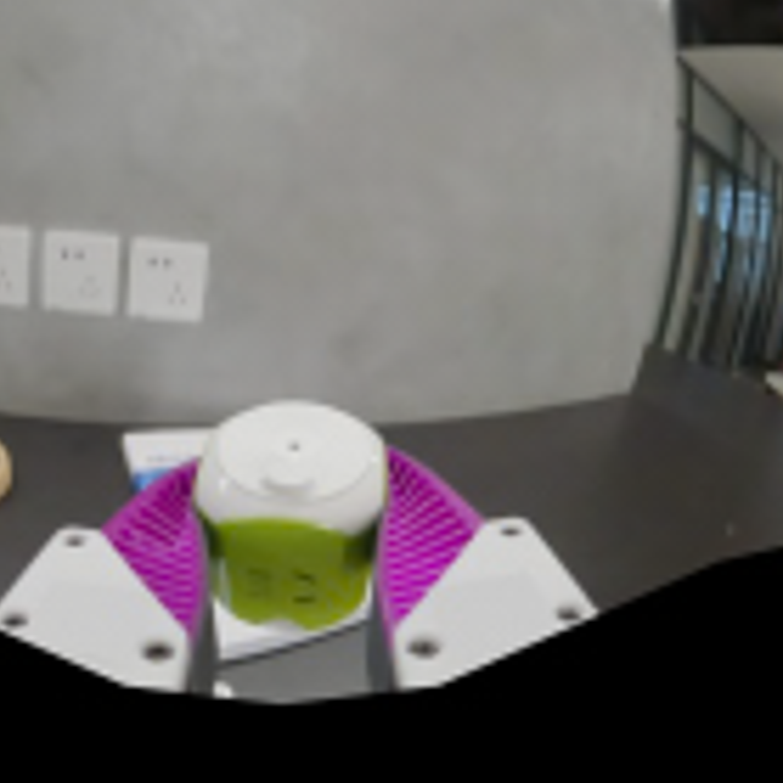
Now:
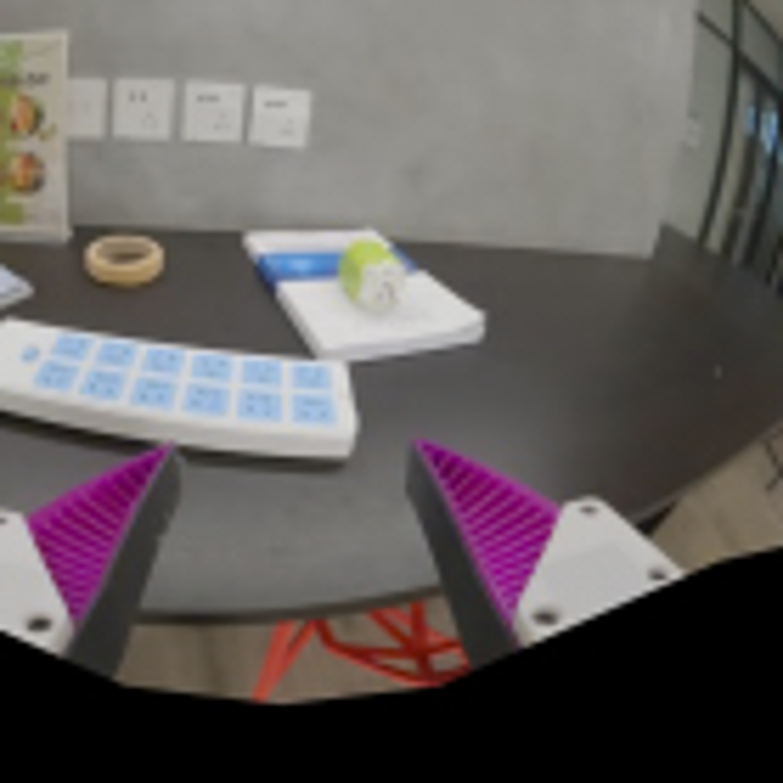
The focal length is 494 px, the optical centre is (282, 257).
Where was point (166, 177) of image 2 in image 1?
[26, 354]
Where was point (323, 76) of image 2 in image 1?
[228, 221]
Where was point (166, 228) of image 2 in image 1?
[31, 417]
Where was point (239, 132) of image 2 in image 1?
[113, 299]
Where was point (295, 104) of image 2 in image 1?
[187, 262]
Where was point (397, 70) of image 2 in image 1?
[324, 211]
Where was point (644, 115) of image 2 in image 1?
[624, 233]
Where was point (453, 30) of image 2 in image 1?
[398, 154]
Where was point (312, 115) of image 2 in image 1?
[210, 276]
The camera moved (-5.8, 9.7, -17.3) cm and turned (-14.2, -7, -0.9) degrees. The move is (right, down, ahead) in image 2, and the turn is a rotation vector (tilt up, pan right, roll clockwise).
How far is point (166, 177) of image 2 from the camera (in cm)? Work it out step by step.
Match in image 1: (26, 354)
Lens distortion: too large to triangulate
Estimated depth ≈ 73.2 cm
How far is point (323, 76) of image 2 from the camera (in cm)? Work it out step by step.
Match in image 1: (228, 221)
Lens distortion: too large to triangulate
Estimated depth ≈ 70.6 cm
